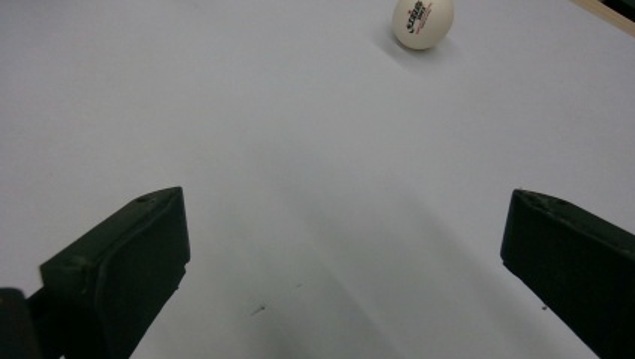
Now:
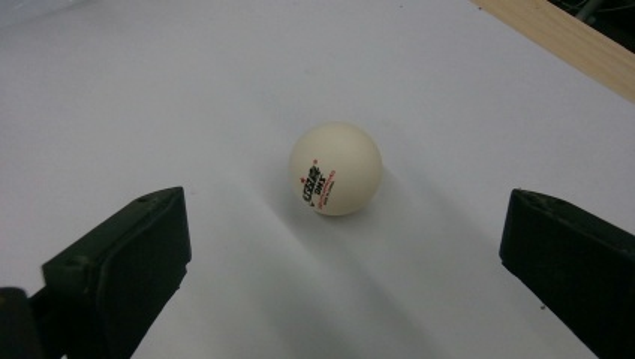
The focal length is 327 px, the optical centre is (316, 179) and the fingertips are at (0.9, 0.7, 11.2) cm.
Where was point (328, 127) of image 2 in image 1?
out of view
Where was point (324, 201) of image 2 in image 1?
[422, 25]
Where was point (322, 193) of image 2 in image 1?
[422, 18]
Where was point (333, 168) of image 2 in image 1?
[430, 2]
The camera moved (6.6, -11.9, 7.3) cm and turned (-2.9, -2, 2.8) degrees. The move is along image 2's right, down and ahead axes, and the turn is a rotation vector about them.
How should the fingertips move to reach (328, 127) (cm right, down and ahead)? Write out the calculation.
Same point in image 1: out of view, so can't triangulate
Depth by eye ≈ 12.9 cm
Right of the camera = (x - centre x) · depth / focal length = (328 - 316) · 12.9 / 327 = 0.5 cm
Down from the camera = (y - centre y) · depth / focal length = (127 - 179) · 12.9 / 327 = -2.1 cm
Offset = (right, down, depth) - fingertips = (0.5, -2.1, 12.9) - (0.9, 0.7, 11.2) = (-0.4, -2.8, 1.7) cm
Between the fingers? no
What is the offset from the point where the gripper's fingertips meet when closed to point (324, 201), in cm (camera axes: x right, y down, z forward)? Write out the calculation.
Same point in image 1: (422, 25)
Lens distortion: small
With the camera's turn undone = (422, 25) rotated by (2.9, 2, -2.8) degrees = (429, -3)
Disparity in y = -3 - 201 = -204 px
Pixels from centre = -3 - 179 = -182 px
Depth = (focal length · move down - pixels from centre · move ahead) / disparity = (327 · (-11.9) - (-182) · 7.3) / (-204) = (-3891.3 - (-1328.6)) / (-204) = -2562.7 / (-204) = 12.6 cm
Right of the camera = (x - centre x) · depth / focal length = (324 - 316) · 12.6 / 327 = 0.3 cm
Down from the camera = (y - centre y) · depth / focal length = (201 - 179) · 12.6 / 327 = 0.8 cm
Offset = (right, down, depth) - fingertips = (0.3, 0.8, 12.6) - (0.9, 0.7, 11.2) = (-0.6, 0.1, 1.4) cm
Between the fingers? maybe
